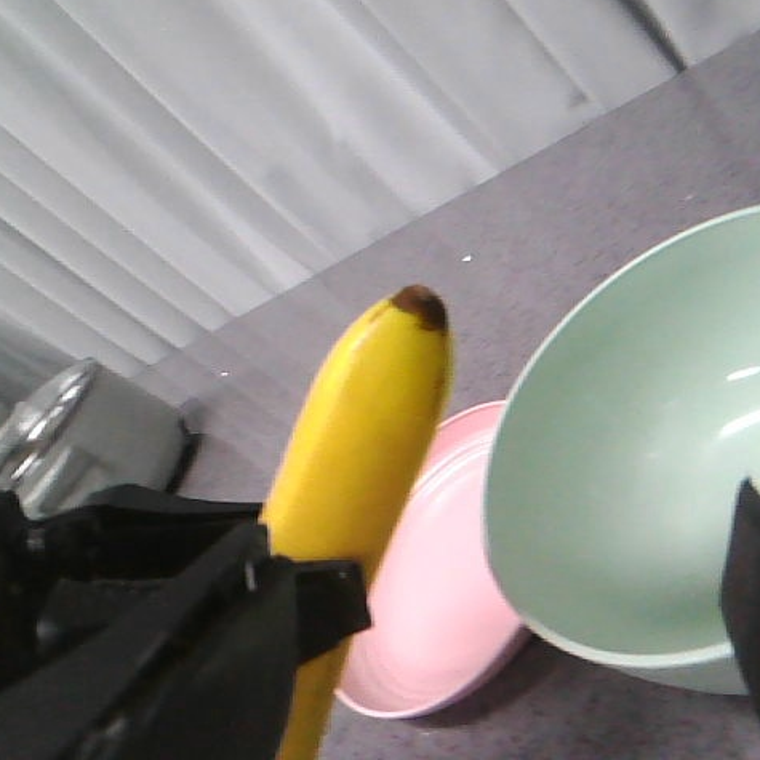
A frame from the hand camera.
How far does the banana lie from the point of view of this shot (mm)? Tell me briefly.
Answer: Approximately 215 mm.
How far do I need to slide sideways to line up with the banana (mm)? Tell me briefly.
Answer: Estimate: 34 mm to the left.
